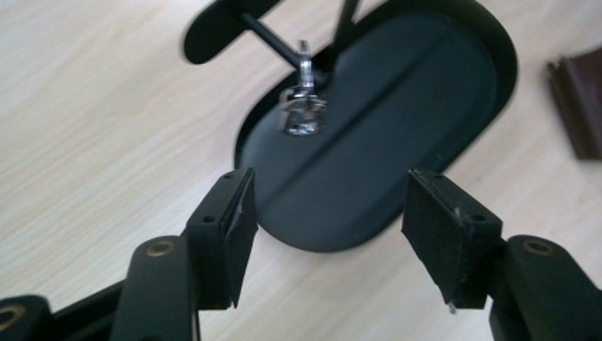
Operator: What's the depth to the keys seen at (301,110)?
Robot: 0.125 m
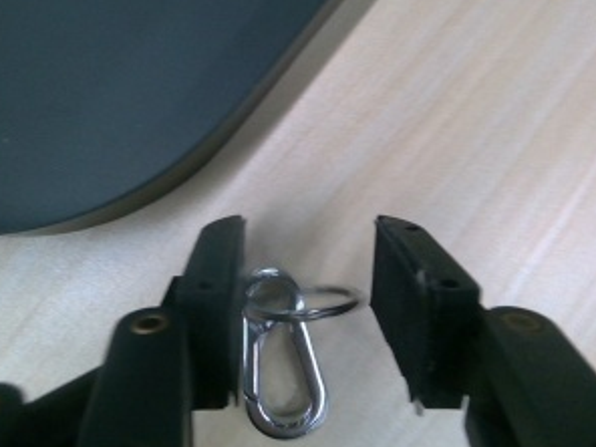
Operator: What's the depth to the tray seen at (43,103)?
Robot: 0.118 m
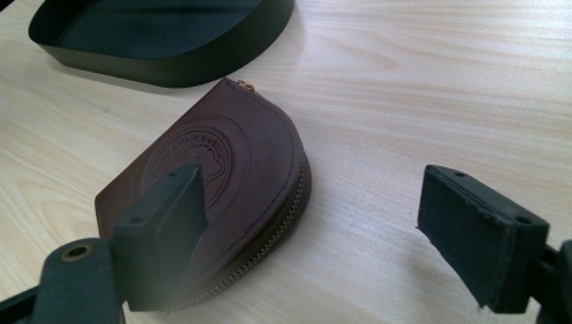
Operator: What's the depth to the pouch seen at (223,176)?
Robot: 0.132 m
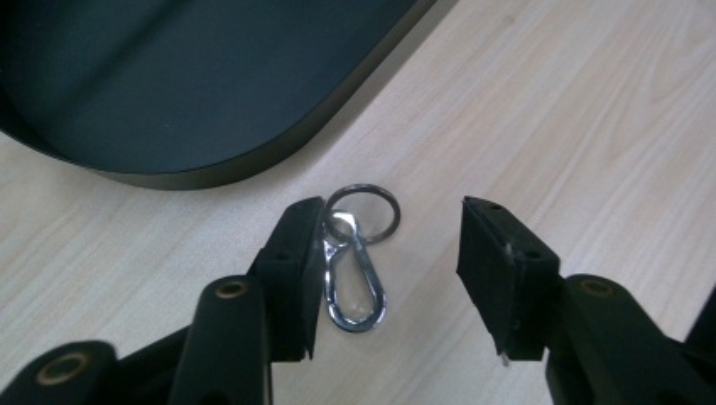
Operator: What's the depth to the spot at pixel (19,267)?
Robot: 0.136 m
